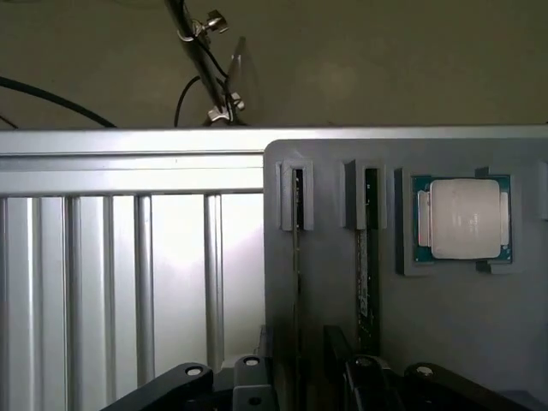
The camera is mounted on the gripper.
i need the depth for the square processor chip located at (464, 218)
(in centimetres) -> 17.5
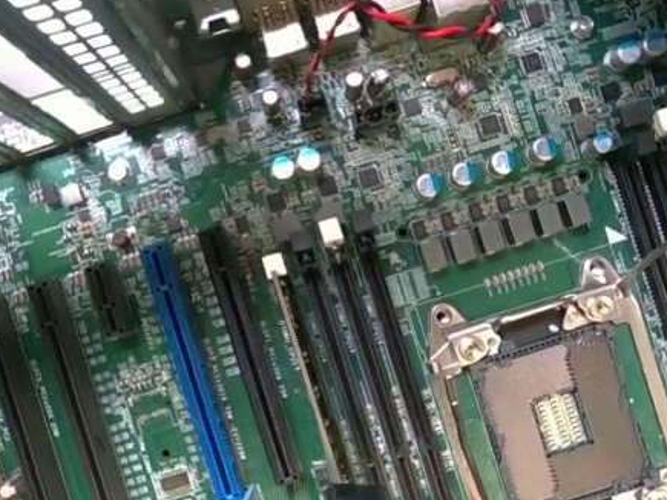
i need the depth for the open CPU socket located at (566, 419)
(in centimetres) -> 21.1
